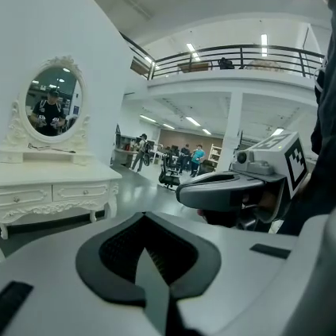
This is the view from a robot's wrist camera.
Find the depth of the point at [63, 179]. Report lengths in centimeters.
49.9 cm
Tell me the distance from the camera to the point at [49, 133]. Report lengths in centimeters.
57.7 cm
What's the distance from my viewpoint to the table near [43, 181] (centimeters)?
40.8 cm
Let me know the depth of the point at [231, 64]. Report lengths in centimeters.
192.6 cm
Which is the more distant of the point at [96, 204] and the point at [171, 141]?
The point at [171, 141]
